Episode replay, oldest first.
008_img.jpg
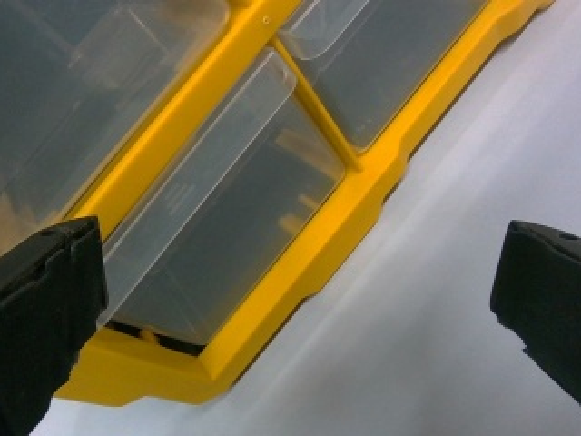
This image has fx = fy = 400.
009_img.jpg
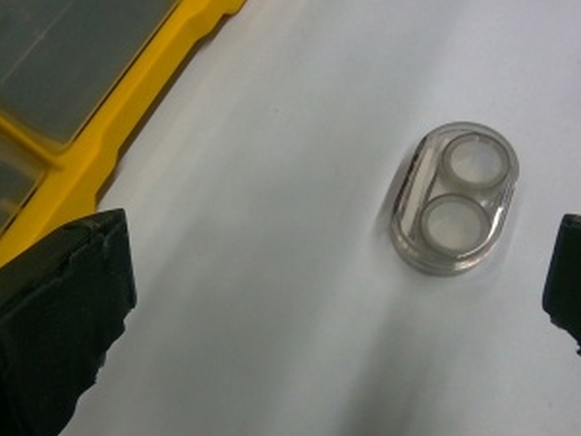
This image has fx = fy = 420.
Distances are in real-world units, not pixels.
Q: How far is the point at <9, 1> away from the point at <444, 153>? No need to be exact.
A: roughly 7 in
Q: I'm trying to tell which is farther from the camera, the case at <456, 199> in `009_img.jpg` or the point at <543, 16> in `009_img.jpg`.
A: the point at <543, 16> in `009_img.jpg`
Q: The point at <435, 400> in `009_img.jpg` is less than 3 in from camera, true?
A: no
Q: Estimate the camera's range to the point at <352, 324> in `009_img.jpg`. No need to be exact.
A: roughly 7 in
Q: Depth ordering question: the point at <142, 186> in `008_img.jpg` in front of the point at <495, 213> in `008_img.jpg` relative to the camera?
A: yes
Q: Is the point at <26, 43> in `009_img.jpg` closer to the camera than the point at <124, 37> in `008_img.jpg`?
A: no
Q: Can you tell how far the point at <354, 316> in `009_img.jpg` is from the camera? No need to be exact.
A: roughly 7 in
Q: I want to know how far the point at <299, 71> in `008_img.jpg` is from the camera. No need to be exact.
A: roughly 6 in
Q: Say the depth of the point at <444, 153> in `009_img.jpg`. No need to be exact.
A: roughly 7 in
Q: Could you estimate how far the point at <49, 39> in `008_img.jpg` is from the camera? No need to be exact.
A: roughly 4 in
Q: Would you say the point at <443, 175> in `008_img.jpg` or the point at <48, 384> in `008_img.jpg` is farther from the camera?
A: the point at <443, 175> in `008_img.jpg`
